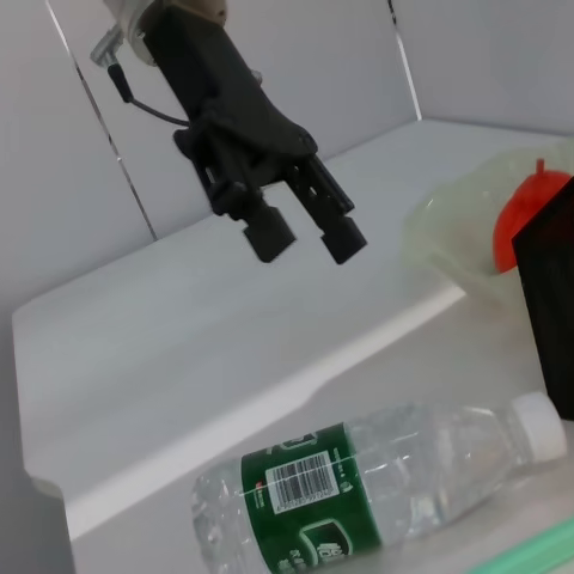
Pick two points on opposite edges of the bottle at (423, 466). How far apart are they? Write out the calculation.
Actual span ≈ 17.8 cm
Opposite edges: (197, 539), (560, 422)
Span in pixels = sqrt((560 - 197)^2 + (539 - 422)^2) = 381 px
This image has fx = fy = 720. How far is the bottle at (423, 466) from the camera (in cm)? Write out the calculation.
Depth = focal length * actual span / span in pixels = 720 * 17.8 / 381 = 33.6 cm
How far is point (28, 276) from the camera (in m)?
0.92
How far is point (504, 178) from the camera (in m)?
0.60
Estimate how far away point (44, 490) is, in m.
0.52
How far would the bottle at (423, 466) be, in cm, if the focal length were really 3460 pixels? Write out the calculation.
Depth = focal length * actual span / span in pixels = 3460 * 17.8 / 381 = 161.6 cm
